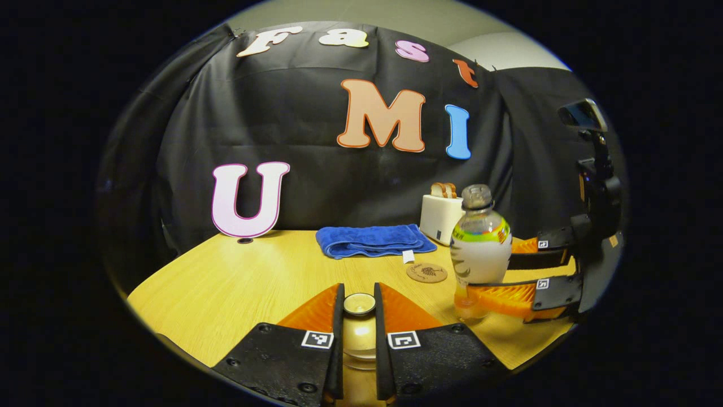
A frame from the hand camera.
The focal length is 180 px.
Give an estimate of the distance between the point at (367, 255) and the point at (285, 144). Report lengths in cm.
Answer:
49.9 cm.
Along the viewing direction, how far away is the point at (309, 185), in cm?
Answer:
61.9 cm.
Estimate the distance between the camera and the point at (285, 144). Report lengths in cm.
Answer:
56.9 cm.
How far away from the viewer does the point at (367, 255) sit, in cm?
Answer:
44.1 cm.
